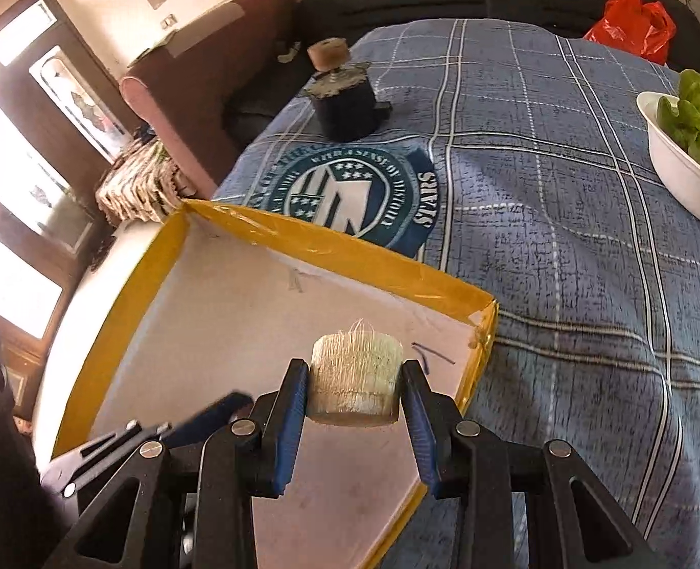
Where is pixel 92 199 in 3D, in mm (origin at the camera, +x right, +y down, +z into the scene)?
(-2294, -765, 2026)

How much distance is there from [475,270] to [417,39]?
0.369 meters

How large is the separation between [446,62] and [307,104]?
172mm

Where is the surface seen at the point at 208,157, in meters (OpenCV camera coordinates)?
(-0.569, -0.511, 1.102)

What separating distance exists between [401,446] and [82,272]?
3.046 meters

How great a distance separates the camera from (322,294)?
18.8cm

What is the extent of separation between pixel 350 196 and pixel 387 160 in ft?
0.143

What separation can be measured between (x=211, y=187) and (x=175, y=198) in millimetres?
277

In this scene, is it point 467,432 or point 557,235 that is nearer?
point 467,432

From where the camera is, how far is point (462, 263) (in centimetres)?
17.5

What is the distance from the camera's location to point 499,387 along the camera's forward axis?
0.137 m

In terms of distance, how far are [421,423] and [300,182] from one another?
0.710 ft

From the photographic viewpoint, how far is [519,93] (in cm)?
23.3

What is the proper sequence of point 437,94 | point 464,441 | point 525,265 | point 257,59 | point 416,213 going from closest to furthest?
point 464,441
point 525,265
point 416,213
point 437,94
point 257,59

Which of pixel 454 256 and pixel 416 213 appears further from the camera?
pixel 416 213

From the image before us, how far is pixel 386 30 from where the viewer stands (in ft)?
1.237

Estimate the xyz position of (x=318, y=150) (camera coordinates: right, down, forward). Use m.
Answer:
(-0.029, -0.121, 0.267)

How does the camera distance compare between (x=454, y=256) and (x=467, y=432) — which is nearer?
(x=467, y=432)

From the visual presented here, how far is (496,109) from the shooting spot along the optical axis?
0.228m

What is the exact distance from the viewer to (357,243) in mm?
152

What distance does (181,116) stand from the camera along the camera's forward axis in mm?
914

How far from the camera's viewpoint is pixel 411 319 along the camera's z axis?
0.539ft

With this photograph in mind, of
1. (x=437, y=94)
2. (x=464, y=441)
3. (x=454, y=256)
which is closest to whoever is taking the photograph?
(x=464, y=441)
